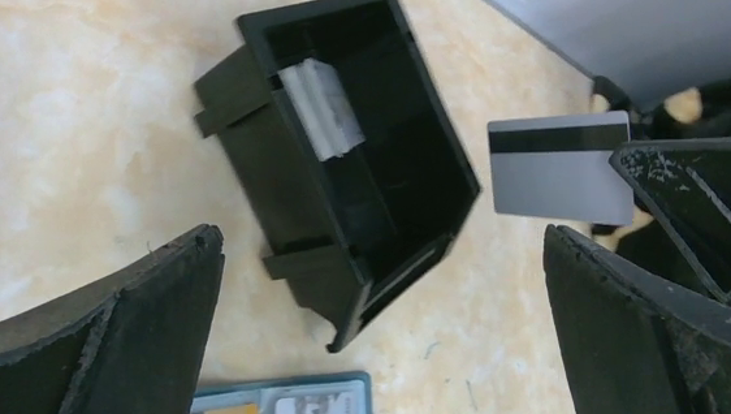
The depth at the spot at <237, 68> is 29cm.
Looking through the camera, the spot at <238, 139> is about 31cm away.
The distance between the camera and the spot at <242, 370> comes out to 31cm.
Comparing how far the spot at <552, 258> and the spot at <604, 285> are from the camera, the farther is the spot at <552, 258>.
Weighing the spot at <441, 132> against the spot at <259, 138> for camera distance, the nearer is the spot at <259, 138>.
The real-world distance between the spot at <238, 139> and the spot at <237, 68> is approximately 4cm.
